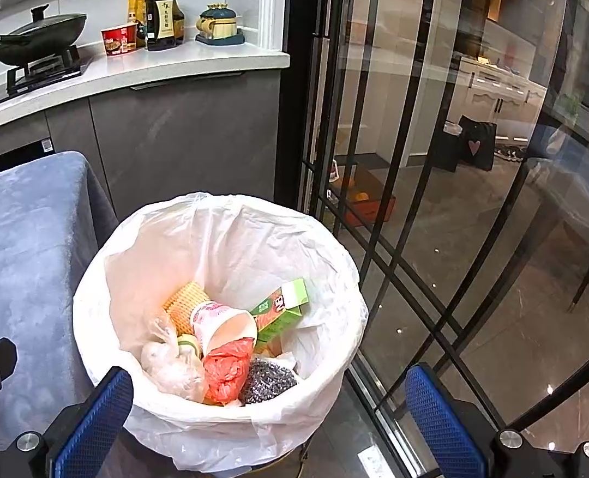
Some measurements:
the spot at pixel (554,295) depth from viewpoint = 37.2 centimetres
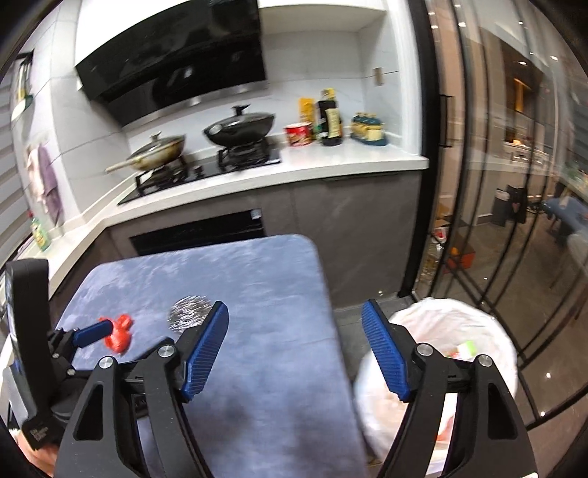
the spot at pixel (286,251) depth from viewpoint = 47.1 centimetres
